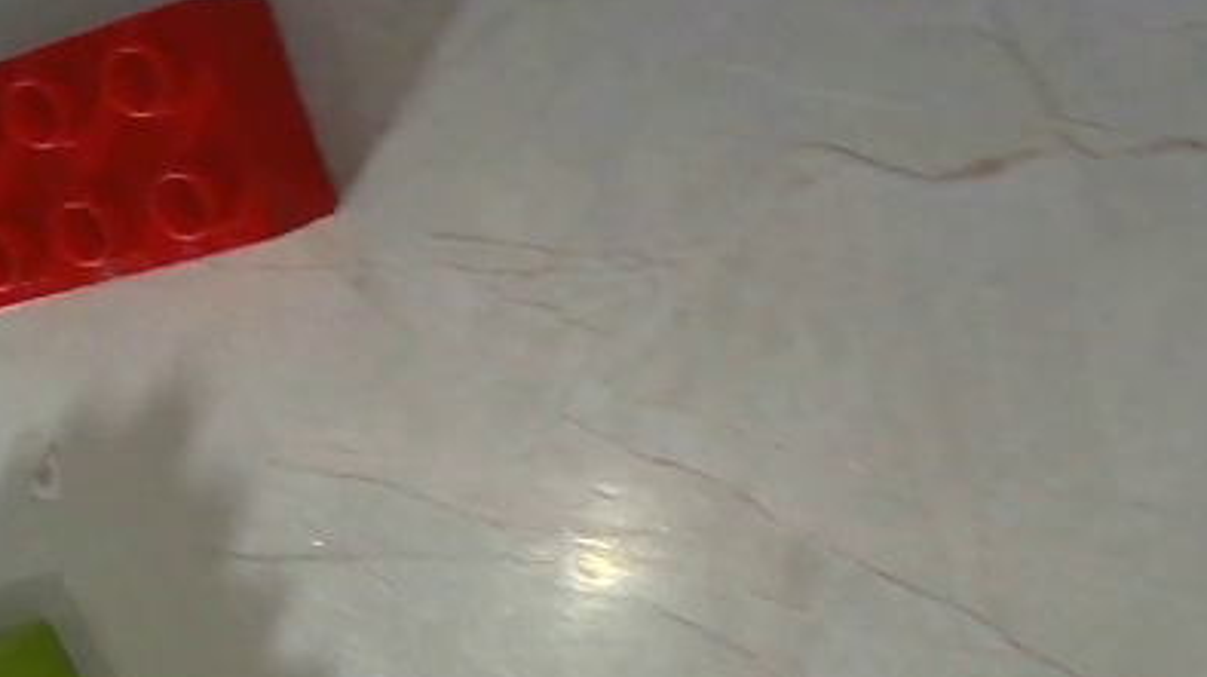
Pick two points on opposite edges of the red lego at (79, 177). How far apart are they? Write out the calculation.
Actual span ≈ 3.0 cm
Edges: (37, 50), (113, 277)
Span in the image = √((113 - 37)² + (277 - 50)²) = 239 px
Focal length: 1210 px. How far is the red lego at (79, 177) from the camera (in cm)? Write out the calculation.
Depth = focal length × actual span / span in the image = 1210 × 3.0 / 239 = 15.2 cm
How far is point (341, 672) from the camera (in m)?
0.20
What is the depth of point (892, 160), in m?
0.15
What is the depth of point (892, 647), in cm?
17.7
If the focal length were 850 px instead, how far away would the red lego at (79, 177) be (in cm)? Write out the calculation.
Depth = focal length × actual span / span in the image = 850 × 3.0 / 239 = 10.7 cm
